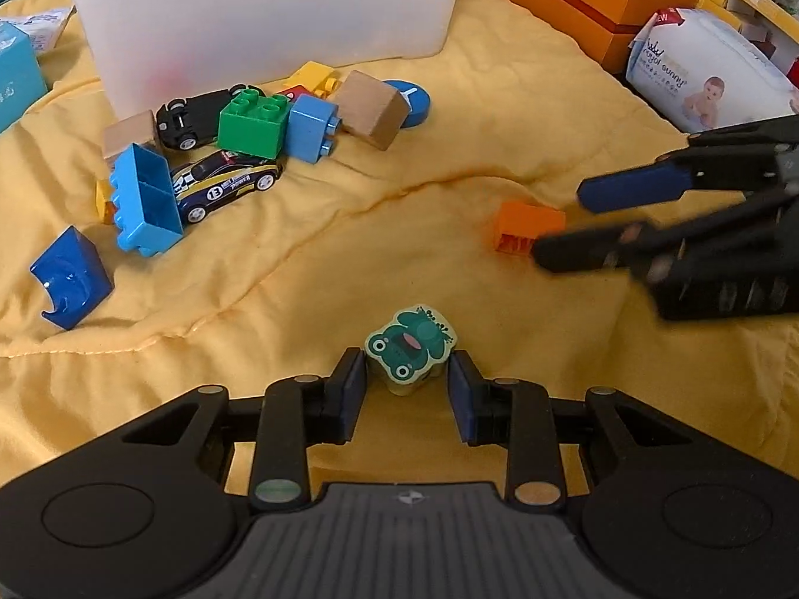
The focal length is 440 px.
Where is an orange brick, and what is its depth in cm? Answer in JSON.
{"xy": [527, 227], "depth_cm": 18.9}
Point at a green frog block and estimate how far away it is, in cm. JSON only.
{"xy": [410, 348], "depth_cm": 14.9}
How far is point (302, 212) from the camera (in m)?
0.195
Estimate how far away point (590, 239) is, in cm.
15.1
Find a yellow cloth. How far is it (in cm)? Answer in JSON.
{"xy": [301, 268], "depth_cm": 17.9}
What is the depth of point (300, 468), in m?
0.067
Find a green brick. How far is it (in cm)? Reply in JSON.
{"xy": [254, 124], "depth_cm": 18.6}
